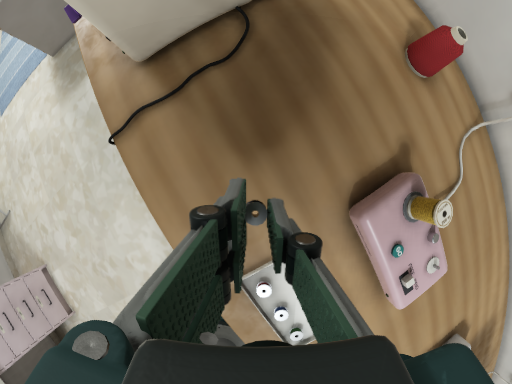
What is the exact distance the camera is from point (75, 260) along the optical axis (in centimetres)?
112.4

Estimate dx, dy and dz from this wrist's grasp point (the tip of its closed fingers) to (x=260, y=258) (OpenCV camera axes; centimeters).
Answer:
(0.5, 6.7, 13.2)

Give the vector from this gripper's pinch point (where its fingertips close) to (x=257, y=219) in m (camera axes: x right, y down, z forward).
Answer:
(0.001, -0.001, 0.019)

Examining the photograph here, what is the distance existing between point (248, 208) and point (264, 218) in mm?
16

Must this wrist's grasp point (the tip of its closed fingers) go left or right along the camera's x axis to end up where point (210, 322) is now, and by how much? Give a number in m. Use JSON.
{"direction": "left", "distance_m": 0.023}

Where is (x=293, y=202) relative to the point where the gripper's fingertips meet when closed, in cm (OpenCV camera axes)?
(4.9, -1.1, 12.6)

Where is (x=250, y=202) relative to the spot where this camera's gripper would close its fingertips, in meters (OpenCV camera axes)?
(-0.006, -0.015, 0.028)

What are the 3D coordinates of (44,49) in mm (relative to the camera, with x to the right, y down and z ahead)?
(-1483, -999, 887)

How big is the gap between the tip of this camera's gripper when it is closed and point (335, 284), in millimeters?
88

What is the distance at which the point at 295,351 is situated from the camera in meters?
0.02

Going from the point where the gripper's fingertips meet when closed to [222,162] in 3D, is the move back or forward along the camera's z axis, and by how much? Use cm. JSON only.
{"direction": "forward", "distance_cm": 12.2}

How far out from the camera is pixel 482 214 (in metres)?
0.30

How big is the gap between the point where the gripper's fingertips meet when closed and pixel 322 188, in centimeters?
15.5

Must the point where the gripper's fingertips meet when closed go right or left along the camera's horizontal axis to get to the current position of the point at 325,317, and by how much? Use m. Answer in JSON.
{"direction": "right", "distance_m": 0.027}

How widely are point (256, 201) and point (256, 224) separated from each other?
0.069ft

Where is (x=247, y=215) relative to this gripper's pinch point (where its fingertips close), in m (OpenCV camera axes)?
(-0.008, -0.005, 0.018)

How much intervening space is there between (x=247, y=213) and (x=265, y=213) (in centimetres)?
1.5

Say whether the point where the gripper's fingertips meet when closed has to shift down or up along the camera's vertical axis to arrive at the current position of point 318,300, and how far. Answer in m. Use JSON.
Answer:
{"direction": "down", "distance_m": 0.020}

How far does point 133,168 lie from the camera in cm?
29.7

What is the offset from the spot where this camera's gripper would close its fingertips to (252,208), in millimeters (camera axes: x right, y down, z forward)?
(-4, -11, 18)
